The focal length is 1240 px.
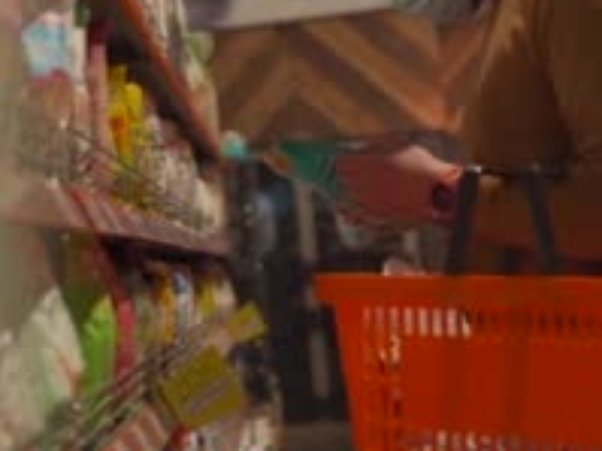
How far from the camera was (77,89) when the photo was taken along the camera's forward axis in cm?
152

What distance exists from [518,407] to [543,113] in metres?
0.40

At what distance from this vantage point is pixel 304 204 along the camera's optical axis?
30.0ft

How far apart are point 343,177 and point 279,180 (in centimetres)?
752

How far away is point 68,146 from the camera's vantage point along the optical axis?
136 cm

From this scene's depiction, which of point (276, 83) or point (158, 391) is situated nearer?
point (158, 391)

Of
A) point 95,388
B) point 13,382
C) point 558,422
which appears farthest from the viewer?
point 558,422

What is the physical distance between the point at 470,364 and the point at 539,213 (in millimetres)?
234

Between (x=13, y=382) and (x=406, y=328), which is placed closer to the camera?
(x=13, y=382)

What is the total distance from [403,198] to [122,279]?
50 centimetres

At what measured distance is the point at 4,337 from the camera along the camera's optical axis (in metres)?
0.96

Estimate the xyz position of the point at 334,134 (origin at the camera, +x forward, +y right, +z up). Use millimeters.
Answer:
(9333, 240, 682)

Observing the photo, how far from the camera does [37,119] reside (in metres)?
1.20

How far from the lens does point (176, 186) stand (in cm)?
281

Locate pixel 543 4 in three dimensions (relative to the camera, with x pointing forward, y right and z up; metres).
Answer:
(1.66, 0.31, 0.29)

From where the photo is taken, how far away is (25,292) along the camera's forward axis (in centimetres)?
119

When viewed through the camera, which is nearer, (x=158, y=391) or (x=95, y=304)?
(x=95, y=304)

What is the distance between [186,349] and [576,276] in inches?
38.6

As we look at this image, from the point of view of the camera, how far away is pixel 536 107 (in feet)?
5.72

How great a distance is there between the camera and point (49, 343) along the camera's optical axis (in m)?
1.18

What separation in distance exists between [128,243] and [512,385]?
813 millimetres

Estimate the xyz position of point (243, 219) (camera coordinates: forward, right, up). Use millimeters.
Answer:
(6736, -316, 34)

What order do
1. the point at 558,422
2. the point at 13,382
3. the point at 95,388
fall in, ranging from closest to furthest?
1. the point at 13,382
2. the point at 95,388
3. the point at 558,422
